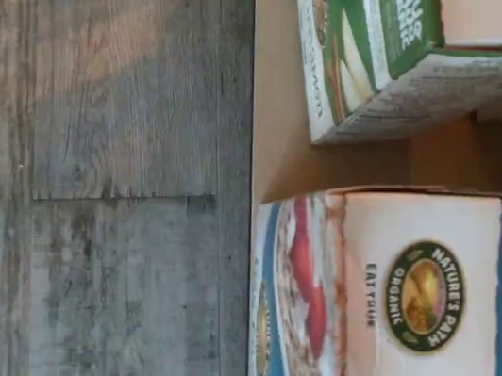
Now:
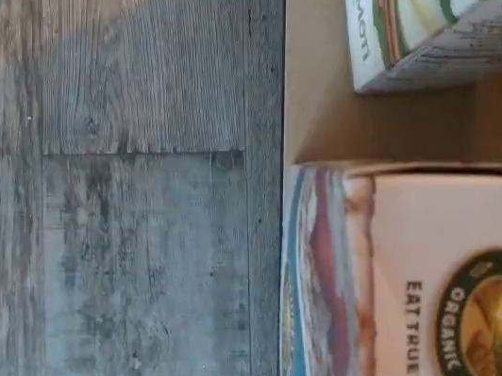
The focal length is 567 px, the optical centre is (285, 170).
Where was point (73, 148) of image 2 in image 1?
[60, 193]
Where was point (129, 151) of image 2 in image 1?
[112, 195]
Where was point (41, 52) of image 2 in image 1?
[35, 108]
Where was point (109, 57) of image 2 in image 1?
[96, 113]
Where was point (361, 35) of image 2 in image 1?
[316, 97]
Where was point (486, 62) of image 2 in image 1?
[411, 121]
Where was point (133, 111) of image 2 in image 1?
[116, 160]
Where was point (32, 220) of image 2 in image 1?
[20, 259]
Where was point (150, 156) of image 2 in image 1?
[131, 200]
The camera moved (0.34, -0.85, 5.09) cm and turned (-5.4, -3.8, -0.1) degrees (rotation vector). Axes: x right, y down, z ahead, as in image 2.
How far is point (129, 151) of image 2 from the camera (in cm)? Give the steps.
In image 1: (112, 195)
Lens distortion: small
Corrected for the turn = (112, 195) rotated by (5.4, 3.8, 0.1) degrees = (152, 141)
Parallax in x = 152 - 129 = 23 px
Pixels from centre = 152 - 285 = -133 px
Depth = (focal length * move right - pixels from centre * move ahead) / parallax = (567 * 0.34 - (-133) * 5.09) / 23 = (192.78 - (-676.97)) / 23 = 869.75 / 23 = 37.8 cm
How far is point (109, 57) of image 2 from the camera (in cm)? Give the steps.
In image 1: (96, 113)
Lens distortion: small
Corrected for the turn = (96, 113) rotated by (5.4, 3.8, 0.1) degrees = (135, 60)
Parallax in x = 135 - 109 = 26 px
Pixels from centre = 135 - 285 = -150 px
Depth = (focal length * move right - pixels from centre * move ahead) / parallax = (567 * 0.34 - (-150) * 5.09) / 26 = (192.78 - (-763.5)) / 26 = 956.28 / 26 = 36.8 cm
